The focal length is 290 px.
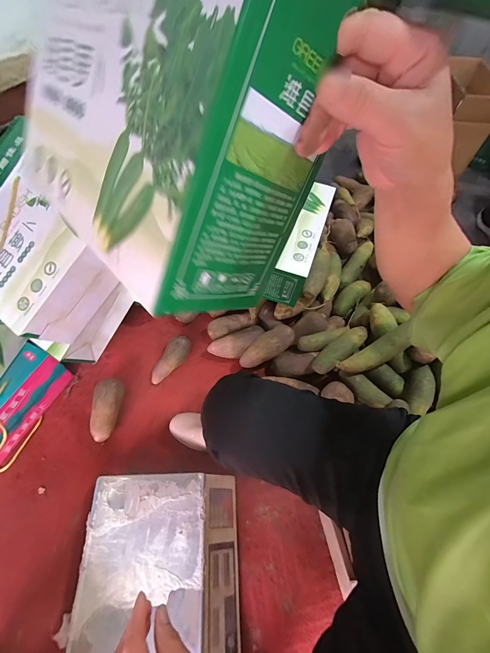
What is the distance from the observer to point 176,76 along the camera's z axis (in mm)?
199

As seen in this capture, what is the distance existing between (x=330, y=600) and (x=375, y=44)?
861mm

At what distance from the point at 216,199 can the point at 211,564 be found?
2.192 feet

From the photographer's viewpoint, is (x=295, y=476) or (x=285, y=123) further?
(x=295, y=476)

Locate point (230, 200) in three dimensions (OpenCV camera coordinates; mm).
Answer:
(-11, -90, 218)

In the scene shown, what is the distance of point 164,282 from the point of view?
0.224 m

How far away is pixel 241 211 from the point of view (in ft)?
0.753

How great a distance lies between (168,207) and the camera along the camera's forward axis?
0.212 metres

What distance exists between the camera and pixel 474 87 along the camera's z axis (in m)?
1.269

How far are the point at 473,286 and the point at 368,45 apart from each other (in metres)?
0.215

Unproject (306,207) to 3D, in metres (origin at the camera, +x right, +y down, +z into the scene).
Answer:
(0.171, -0.331, 0.858)

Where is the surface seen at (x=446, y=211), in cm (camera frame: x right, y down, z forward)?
(17.8, -10.1, 27.5)

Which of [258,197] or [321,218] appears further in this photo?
[321,218]

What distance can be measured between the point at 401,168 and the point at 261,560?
2.489 feet

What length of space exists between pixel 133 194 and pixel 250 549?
73.5 cm

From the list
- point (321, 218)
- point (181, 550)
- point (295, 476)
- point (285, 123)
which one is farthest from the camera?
point (321, 218)

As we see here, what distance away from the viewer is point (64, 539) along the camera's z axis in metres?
0.614

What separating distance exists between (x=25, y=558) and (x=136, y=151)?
0.830 metres

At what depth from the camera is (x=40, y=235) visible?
58.5cm

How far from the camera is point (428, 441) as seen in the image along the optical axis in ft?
0.894

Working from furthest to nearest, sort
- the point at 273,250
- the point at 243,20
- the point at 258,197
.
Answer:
the point at 273,250 → the point at 258,197 → the point at 243,20

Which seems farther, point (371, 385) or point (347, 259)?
point (347, 259)

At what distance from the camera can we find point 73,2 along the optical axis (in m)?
0.296
